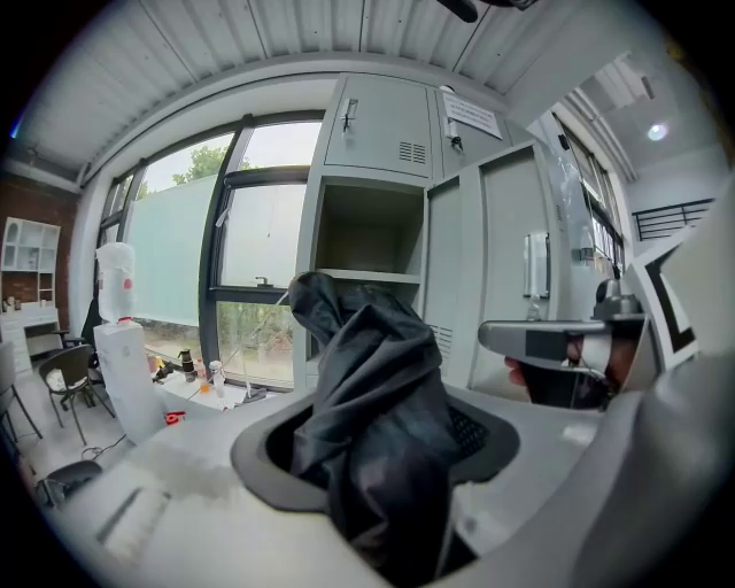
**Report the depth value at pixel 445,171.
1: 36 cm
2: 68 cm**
1

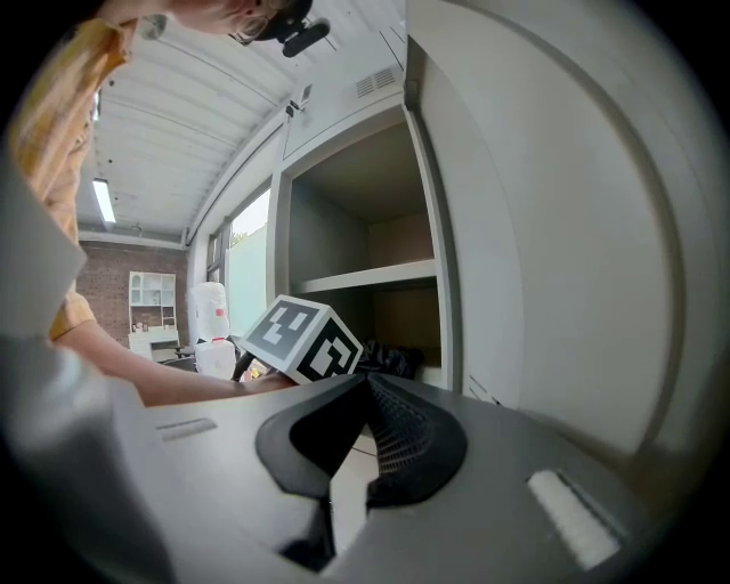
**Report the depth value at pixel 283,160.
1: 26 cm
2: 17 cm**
1

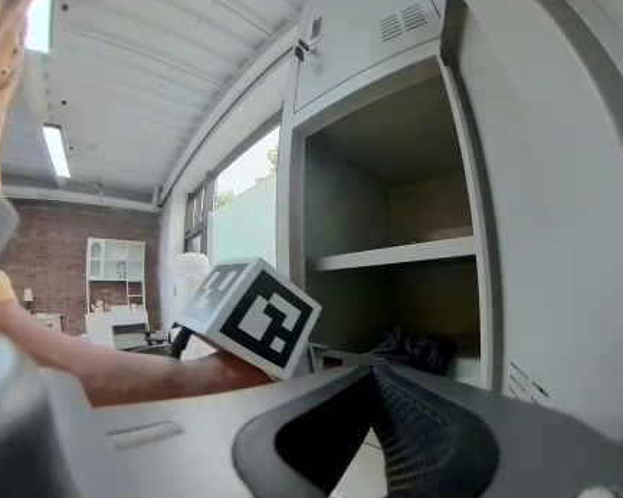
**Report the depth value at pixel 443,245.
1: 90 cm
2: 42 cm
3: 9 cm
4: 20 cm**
4

